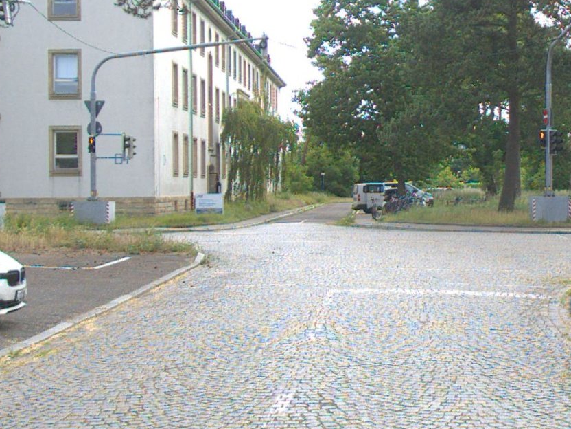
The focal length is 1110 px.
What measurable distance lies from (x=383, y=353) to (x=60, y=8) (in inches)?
2057

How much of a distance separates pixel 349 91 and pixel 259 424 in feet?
171

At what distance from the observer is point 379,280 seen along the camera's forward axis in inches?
712

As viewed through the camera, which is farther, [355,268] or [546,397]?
[355,268]

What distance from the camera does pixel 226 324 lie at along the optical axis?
12.9 meters

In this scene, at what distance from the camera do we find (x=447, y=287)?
17.0m

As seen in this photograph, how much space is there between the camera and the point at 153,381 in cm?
901

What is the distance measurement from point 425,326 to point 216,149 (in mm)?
61474

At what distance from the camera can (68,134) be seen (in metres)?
57.1

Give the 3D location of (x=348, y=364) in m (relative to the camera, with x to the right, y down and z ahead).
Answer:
(0.55, 1.24, 9.65)

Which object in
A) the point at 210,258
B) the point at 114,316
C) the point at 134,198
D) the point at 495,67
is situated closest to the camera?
the point at 114,316

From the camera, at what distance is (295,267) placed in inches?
846

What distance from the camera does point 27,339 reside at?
41.0ft

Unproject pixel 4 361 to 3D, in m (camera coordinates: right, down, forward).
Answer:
(-2.65, 1.33, 10.97)

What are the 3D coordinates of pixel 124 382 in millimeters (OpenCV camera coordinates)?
(-1276, 1280, 9136)

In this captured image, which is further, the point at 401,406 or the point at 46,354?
the point at 46,354

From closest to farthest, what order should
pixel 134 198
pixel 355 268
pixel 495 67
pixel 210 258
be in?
1. pixel 355 268
2. pixel 210 258
3. pixel 495 67
4. pixel 134 198

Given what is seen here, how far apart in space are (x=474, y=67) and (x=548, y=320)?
3223 cm

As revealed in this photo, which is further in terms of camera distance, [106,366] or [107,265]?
[107,265]

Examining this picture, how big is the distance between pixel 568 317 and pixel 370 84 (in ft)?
153

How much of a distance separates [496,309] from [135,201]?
1603 inches

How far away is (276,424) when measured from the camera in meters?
7.54

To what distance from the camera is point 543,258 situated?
23.8m
